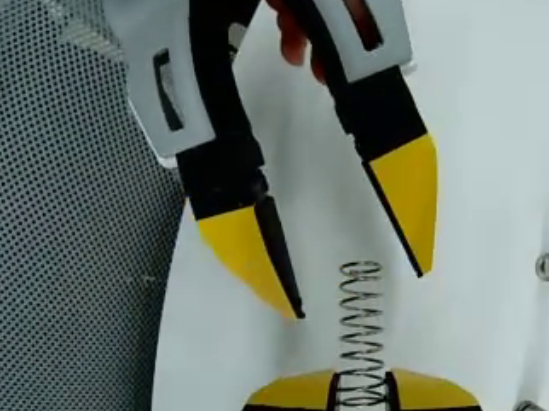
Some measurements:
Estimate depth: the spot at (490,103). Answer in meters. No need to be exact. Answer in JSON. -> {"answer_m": 0.20}
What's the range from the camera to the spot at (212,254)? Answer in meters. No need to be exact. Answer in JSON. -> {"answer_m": 0.22}
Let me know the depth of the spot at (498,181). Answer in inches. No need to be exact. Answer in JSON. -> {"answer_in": 7}
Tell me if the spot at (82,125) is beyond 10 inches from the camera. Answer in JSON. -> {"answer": false}
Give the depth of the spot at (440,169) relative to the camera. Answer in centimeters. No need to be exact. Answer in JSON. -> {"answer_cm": 19}
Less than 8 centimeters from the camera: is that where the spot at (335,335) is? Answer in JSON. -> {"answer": false}
